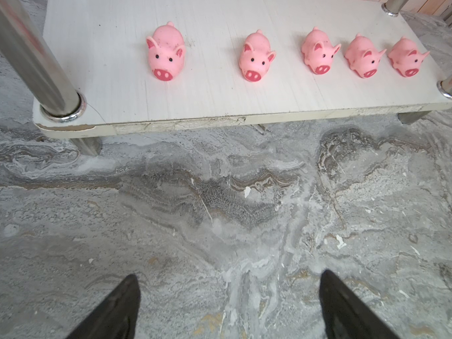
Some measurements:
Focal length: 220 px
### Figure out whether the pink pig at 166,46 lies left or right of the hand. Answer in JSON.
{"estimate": "left"}

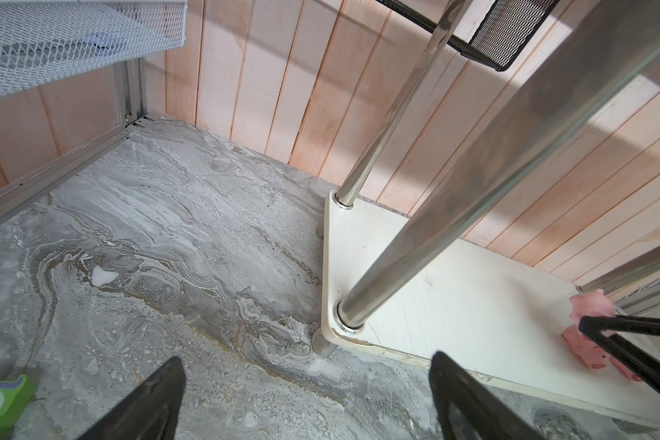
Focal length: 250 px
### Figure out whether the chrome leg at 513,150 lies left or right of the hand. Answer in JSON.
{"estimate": "right"}

